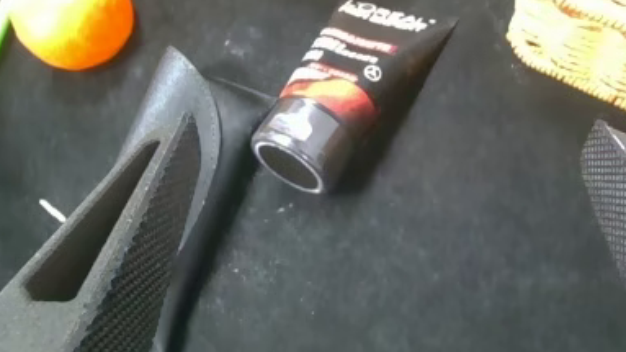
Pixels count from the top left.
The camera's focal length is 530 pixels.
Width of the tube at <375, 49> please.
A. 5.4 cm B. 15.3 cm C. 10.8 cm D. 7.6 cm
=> A
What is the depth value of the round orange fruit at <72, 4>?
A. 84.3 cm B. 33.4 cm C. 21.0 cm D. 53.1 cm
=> B
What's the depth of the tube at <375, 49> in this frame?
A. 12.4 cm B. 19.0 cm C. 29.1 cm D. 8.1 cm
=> C
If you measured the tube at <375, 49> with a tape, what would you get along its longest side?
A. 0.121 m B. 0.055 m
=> A
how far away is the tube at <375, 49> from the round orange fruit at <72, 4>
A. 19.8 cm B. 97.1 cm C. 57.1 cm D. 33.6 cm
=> A
